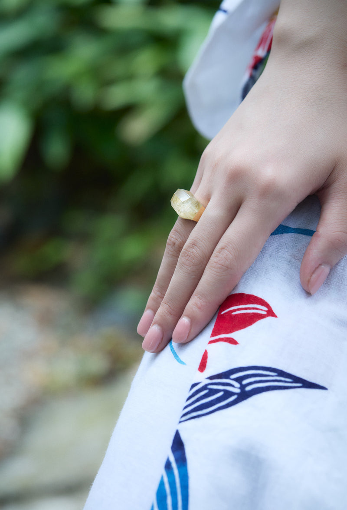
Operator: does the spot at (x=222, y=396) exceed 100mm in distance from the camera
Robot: Yes
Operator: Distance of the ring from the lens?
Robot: Approximately 280mm
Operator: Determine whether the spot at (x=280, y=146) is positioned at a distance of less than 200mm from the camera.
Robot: No
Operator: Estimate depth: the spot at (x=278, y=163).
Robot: Approximately 257mm
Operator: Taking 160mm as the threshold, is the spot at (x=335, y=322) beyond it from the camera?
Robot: Yes
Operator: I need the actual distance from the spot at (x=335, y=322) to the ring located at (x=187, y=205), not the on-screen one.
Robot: Approximately 88mm
